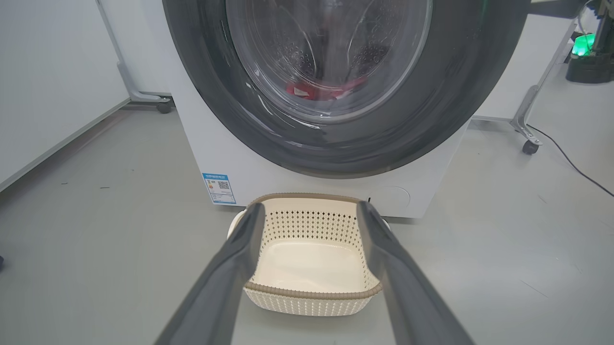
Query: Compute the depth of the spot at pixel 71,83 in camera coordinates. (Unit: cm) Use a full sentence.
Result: Relative to the camera, the spot at pixel 71,83 sits at a depth of 72.2 centimetres.
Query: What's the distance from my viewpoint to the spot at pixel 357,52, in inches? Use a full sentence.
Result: The camera sees the spot at pixel 357,52 at a depth of 14.6 inches.
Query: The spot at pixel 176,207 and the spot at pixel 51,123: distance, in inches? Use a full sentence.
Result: Going straight from the spot at pixel 176,207 to the spot at pixel 51,123 covers 20.8 inches.
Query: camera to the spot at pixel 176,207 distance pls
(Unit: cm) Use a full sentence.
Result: In this image, the depth of the spot at pixel 176,207 is roughly 54.2 centimetres.
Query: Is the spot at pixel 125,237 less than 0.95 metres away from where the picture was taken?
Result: yes
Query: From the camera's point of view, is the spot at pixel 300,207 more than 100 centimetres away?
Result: no
